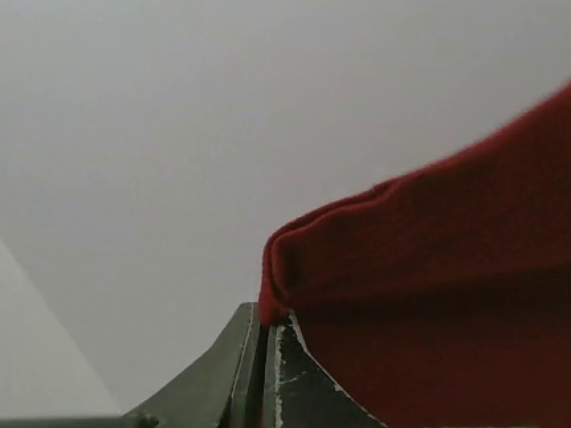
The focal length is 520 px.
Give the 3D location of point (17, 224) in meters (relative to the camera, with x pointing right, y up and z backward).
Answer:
(-0.236, -0.009, -0.458)

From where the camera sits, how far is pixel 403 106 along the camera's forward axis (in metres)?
0.410

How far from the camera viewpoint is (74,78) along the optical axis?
42.5 cm

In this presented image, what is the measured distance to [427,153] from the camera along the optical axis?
41.8 cm

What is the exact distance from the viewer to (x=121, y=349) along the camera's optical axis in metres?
0.483

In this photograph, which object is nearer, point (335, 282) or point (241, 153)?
point (335, 282)

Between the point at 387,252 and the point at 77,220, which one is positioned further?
the point at 77,220

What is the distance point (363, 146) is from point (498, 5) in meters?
0.143

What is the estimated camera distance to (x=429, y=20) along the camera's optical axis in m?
0.389

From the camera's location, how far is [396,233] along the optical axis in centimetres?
14.2

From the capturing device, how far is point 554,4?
0.379 m

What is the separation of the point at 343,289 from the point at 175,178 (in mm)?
325

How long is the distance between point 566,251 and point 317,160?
11.38 inches

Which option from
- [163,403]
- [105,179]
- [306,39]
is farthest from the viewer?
[105,179]

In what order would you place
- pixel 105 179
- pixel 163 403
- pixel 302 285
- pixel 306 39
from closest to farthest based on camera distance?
pixel 163 403 < pixel 302 285 < pixel 306 39 < pixel 105 179

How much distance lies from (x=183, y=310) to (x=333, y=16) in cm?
28.4

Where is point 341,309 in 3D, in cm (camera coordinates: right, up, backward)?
(1.6, -2.7, -14.7)

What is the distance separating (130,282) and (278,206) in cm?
15.4

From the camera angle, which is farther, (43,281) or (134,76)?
(43,281)

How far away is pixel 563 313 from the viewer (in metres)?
0.156

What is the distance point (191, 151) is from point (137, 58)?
0.276 feet

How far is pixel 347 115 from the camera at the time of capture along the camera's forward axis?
41.6 cm

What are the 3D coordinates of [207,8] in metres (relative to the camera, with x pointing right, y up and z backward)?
(-0.060, 0.157, -0.401)
